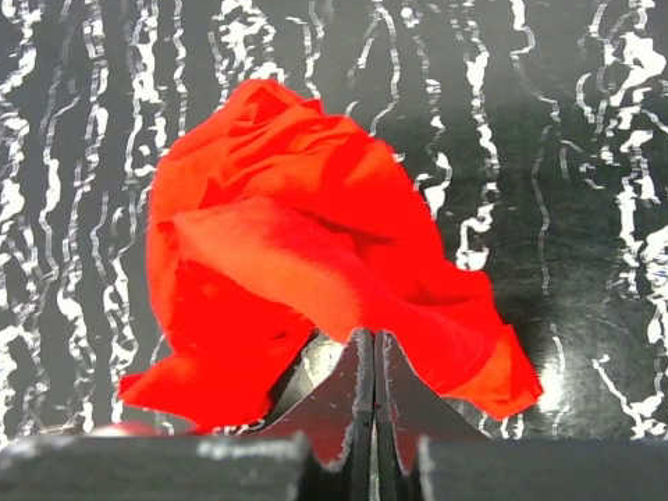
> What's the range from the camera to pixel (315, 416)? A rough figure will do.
9 cm
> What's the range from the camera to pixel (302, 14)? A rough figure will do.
51 cm
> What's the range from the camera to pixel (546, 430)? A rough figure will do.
38 cm
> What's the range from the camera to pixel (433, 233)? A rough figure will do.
43 cm
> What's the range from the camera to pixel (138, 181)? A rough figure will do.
54 cm
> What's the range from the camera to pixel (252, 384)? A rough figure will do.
44 cm
